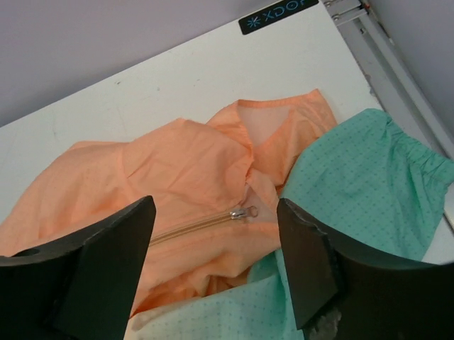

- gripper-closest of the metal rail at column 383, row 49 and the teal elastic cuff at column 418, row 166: The teal elastic cuff.
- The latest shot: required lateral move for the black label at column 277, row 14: Right.
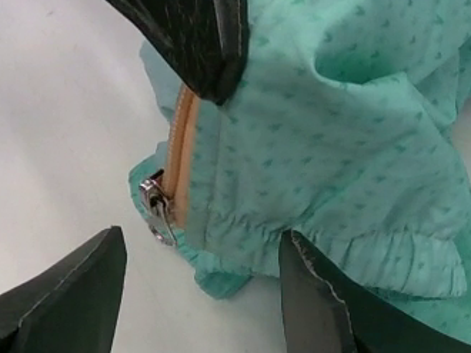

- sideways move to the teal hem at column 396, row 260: Right: 5.6 centimeters.
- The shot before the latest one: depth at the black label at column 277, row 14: 39.2 centimeters.
